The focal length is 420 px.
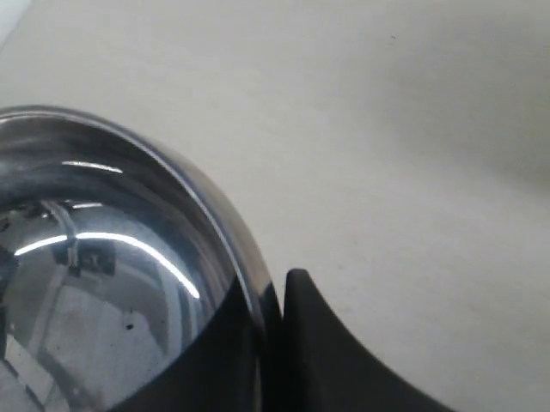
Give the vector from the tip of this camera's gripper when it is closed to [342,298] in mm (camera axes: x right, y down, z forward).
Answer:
(43, 37, 144)

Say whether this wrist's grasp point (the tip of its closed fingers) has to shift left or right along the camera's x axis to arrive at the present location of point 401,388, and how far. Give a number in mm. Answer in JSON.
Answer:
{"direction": "right", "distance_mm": 20}

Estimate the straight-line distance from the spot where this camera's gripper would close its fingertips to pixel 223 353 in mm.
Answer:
45

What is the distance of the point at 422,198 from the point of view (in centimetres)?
26.7

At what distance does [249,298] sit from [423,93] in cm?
24.3

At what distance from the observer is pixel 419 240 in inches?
10.13

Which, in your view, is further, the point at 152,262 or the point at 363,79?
the point at 363,79

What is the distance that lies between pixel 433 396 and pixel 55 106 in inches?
19.10

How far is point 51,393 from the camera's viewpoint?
14.6cm

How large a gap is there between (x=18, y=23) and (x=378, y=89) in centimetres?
57.6

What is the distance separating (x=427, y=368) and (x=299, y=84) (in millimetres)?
226

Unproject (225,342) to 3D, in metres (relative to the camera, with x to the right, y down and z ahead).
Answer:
(-0.009, 0.029, 0.080)

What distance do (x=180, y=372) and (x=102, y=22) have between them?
21.82 inches

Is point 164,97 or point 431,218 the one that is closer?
point 431,218

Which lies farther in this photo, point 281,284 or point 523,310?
point 523,310

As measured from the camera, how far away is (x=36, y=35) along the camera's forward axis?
59.8 centimetres

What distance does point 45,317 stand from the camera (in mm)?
153

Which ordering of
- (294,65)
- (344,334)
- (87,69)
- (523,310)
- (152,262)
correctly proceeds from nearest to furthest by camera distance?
(344,334) → (152,262) → (523,310) → (294,65) → (87,69)

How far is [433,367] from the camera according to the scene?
9.02 inches

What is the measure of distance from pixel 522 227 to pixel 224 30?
315 millimetres

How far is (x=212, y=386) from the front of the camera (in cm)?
6.5

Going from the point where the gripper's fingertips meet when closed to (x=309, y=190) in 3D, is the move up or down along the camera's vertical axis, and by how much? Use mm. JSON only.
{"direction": "up", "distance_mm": 31}

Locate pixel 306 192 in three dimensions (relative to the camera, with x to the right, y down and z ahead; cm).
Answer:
(2.4, 0.3, 30.6)

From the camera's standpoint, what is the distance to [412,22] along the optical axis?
0.323 meters

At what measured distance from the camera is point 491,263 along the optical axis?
23.6cm

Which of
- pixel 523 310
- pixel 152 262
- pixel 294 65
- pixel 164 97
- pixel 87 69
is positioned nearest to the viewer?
pixel 152 262

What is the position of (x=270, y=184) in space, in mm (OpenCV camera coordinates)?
(-3, -3, 323)
